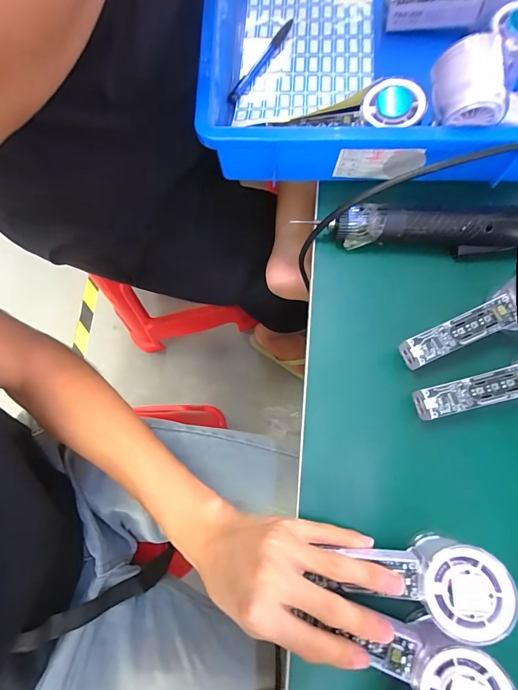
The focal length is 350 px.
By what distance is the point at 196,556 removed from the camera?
0.898 ft

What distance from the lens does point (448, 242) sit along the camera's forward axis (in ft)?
1.12

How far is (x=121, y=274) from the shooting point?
54.0cm

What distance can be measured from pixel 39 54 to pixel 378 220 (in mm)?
278

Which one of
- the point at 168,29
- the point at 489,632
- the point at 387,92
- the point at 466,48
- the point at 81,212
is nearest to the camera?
the point at 489,632

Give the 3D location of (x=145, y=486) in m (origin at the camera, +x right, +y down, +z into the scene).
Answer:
(-0.101, 0.126, 0.305)

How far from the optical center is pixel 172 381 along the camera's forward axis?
1132 millimetres

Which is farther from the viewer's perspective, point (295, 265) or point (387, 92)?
point (295, 265)

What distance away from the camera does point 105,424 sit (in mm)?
320

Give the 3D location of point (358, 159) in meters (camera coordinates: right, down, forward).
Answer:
(0.096, -0.180, 0.342)

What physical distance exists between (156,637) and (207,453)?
0.736 ft

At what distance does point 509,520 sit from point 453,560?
8.6 centimetres

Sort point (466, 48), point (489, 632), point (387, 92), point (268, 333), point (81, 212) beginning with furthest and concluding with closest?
point (268, 333) > point (81, 212) > point (387, 92) > point (466, 48) > point (489, 632)

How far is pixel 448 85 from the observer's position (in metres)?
0.30

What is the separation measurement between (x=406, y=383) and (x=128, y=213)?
397mm

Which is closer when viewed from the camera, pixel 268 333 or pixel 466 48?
pixel 466 48

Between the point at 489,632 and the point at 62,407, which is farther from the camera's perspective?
the point at 62,407

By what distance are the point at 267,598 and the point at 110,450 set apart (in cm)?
18.1

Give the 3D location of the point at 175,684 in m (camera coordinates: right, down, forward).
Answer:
(-0.097, 0.395, 0.393)

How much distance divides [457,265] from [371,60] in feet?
0.89

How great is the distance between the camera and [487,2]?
381 mm

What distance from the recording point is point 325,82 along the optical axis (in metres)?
0.41

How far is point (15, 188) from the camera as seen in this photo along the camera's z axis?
0.40m
